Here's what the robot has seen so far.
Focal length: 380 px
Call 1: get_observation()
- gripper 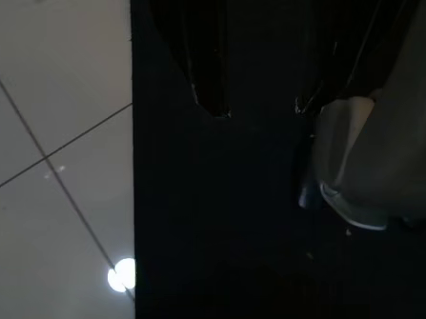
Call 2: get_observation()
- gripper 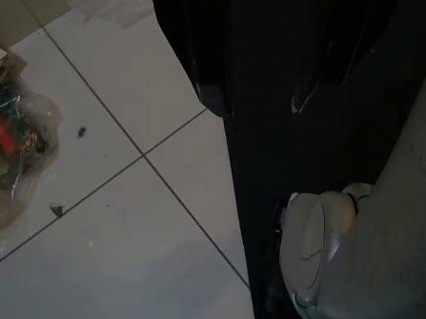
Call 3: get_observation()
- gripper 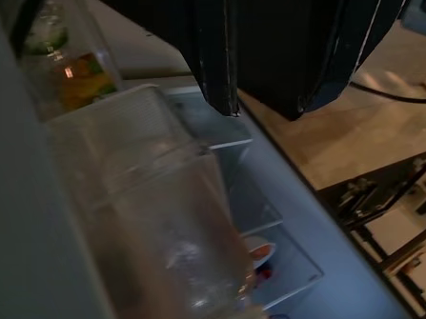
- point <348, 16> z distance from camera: 72 millimetres
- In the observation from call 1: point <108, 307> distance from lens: 609 millimetres
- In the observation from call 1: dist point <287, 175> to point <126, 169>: 269 millimetres
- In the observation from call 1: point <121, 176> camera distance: 638 millimetres
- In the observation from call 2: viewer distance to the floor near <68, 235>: 615 millimetres
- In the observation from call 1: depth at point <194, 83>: 86 millimetres
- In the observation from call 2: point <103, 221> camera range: 622 millimetres
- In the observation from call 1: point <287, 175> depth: 621 millimetres
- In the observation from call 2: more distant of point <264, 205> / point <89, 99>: point <89, 99>
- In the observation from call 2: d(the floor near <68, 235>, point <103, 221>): 57 millimetres
